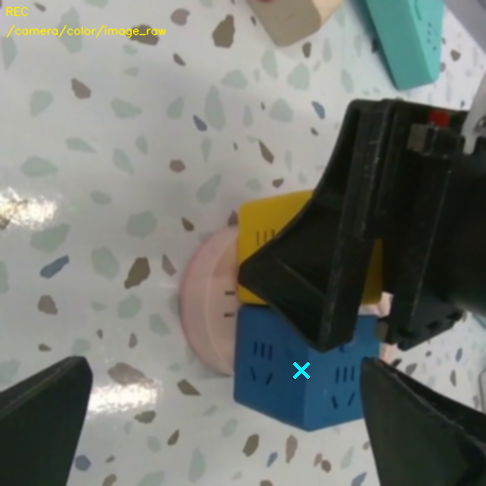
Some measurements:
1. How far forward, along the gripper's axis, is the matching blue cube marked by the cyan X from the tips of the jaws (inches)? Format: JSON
{"estimate_in": 2}
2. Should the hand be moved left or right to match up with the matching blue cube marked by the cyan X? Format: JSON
{"estimate": "right"}
